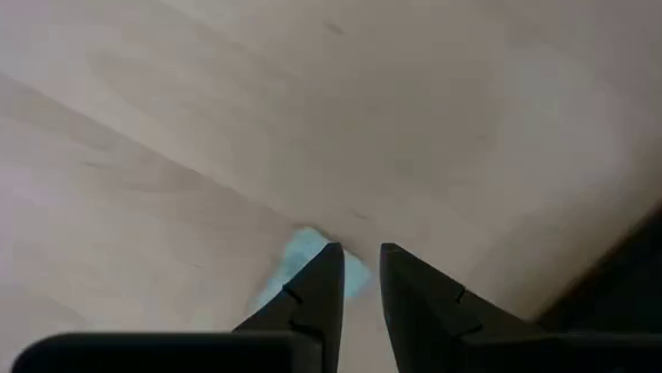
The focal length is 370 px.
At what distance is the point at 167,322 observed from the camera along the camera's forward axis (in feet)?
0.570

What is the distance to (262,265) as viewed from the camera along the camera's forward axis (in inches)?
6.15

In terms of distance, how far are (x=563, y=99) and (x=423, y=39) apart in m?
0.050

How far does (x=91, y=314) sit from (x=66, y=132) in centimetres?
9.4

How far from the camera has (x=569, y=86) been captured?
12.0 centimetres

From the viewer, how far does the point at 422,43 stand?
0.383 ft

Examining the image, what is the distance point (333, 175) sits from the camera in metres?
0.137

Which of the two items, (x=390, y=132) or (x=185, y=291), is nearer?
(x=390, y=132)

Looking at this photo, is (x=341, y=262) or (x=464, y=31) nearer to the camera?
(x=341, y=262)

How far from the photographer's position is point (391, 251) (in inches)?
3.86

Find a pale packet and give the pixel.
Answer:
[298, 260]

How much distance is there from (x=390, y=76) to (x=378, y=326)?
110 millimetres

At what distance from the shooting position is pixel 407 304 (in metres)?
0.079

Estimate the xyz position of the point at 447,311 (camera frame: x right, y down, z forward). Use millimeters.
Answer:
(21, 22, 65)

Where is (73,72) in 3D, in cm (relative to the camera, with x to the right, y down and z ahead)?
(-9.0, -4.0, 12.6)

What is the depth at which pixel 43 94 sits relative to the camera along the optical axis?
0.130 metres

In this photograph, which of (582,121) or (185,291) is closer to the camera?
(582,121)

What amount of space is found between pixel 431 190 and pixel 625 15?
77 millimetres
